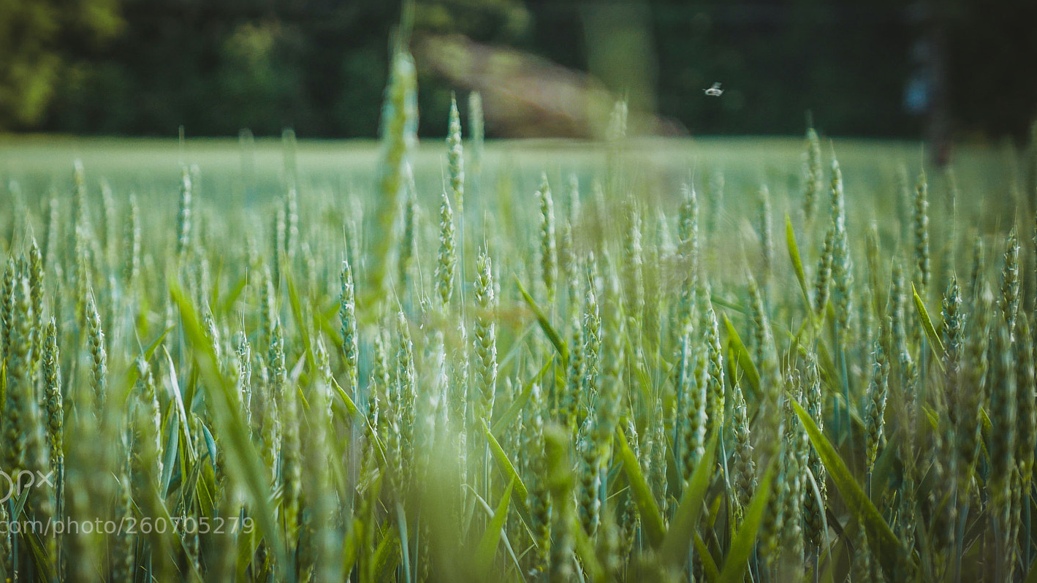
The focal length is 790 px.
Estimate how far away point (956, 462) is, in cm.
44.9
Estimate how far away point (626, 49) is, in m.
0.362
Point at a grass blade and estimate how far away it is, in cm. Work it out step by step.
Position in the image: (856, 497)
Edge pixels: (793, 399), (895, 579)
Apparent size = √((895 − 793)² + (579 − 399)²) = 207 px
Real size ≈ 13.0 cm
Depth = focal length × real size / apparent size = 790 × 13.0 / 207 = 49.6 cm
